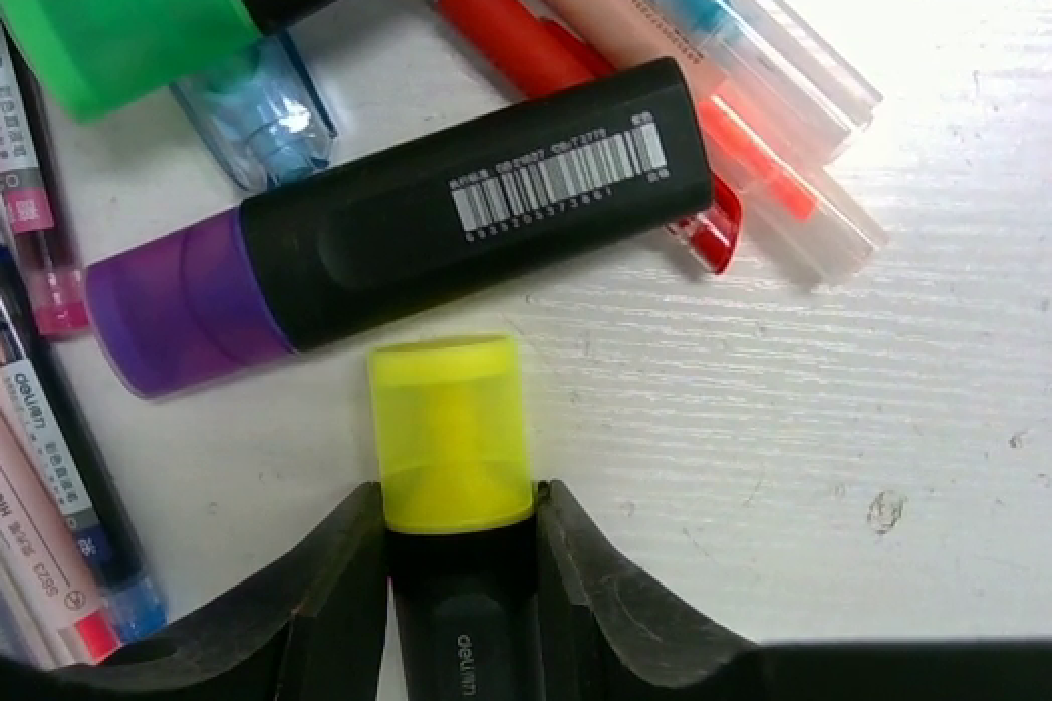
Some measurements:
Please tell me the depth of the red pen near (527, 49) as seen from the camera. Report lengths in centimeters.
approx. 12.9 centimeters

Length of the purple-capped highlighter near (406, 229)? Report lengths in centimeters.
approx. 10.4 centimeters

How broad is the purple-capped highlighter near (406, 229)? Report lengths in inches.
approx. 1.0 inches

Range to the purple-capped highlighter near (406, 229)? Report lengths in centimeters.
approx. 12.3 centimeters

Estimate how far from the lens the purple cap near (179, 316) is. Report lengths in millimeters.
approx. 131 millimeters

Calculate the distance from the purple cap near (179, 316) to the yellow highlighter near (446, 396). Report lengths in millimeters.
approx. 46 millimeters

